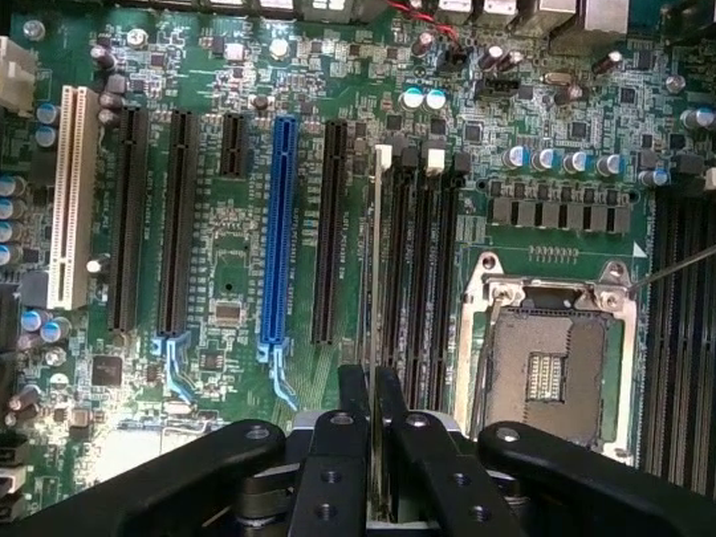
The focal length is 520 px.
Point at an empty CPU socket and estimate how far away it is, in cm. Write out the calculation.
Position in the image: (548, 357)
Edges: (483, 348), (630, 358)
Apparent size = sqrt((630 - 483)**2 + (358 - 348)**2) = 147 px
Real size ~ 6.4 cm
Depth = focal length * real size / apparent size = 520 * 6.4 / 147 = 22.6 cm
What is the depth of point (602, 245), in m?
0.221
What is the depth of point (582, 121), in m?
0.221
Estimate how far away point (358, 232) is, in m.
0.217
